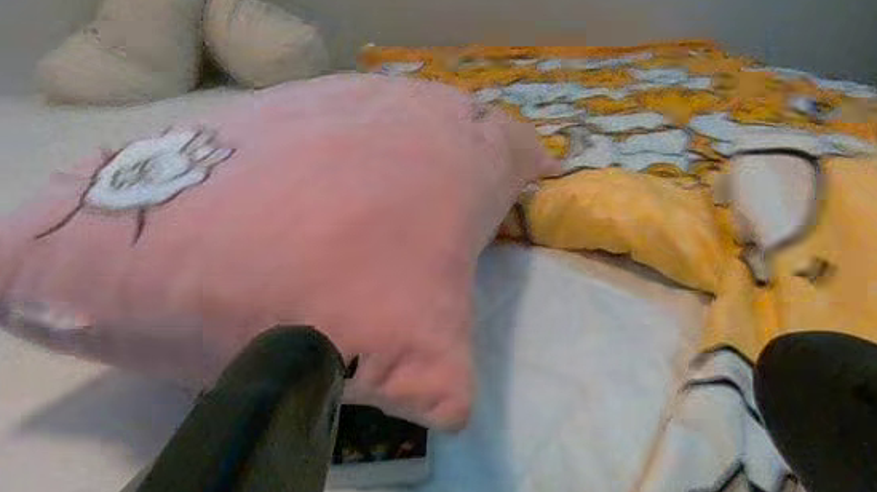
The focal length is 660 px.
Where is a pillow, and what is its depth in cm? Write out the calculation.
Pixel: (337, 206)
Opposite edges: (48, 185), (475, 262)
Size in the image = √((475 − 48)² + (262 − 185)²) = 434 px
Physical size ≈ 22.7 cm
Depth = focal length × physical size / size in the image = 660 × 22.7 / 434 = 34.5 cm
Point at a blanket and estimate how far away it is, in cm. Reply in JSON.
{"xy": [805, 198], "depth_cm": 43.3}
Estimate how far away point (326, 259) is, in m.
0.304
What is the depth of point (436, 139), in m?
0.399
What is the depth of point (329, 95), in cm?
43.7
